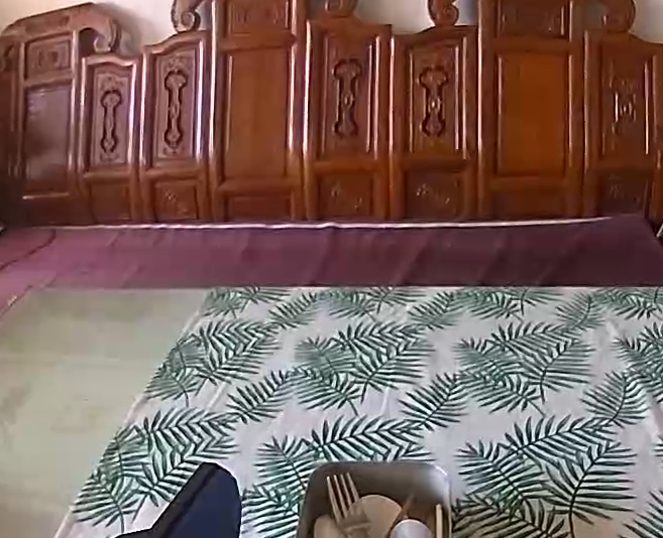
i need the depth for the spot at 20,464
64.2cm
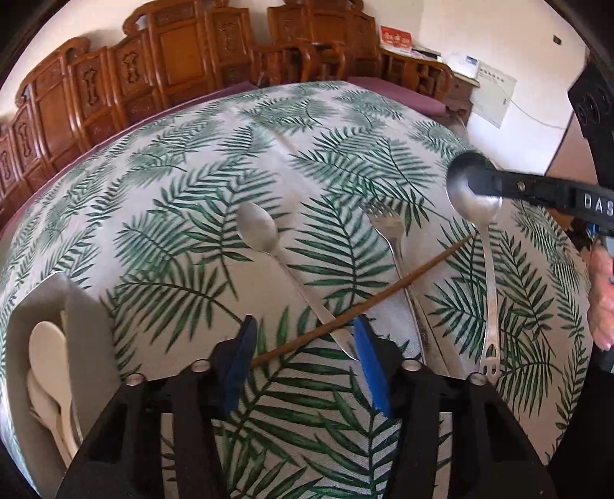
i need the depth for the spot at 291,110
35.8cm
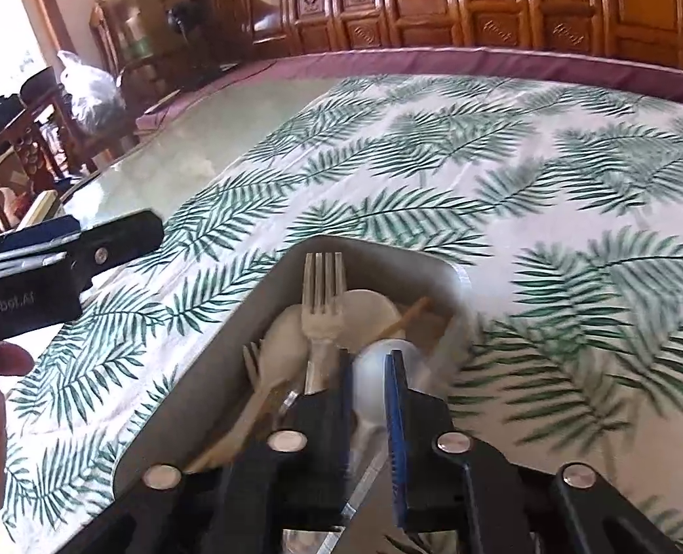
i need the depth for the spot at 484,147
39.7cm
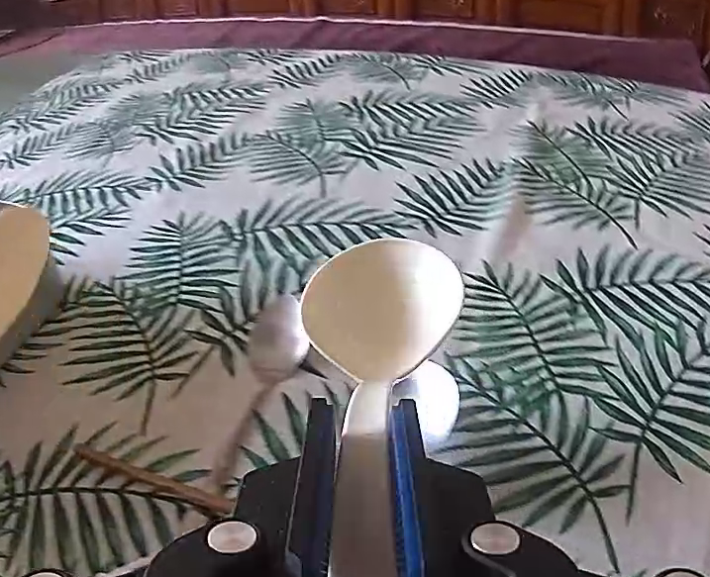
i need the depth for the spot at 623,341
28.4cm
